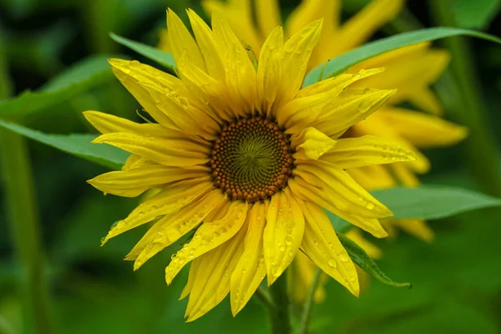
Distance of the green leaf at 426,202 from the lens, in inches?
21.0 inches
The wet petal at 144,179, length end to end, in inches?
2.1 inches
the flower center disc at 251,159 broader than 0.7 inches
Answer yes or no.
yes
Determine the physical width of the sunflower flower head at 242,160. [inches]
5.6 inches
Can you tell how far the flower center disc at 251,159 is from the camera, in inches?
20.2 inches
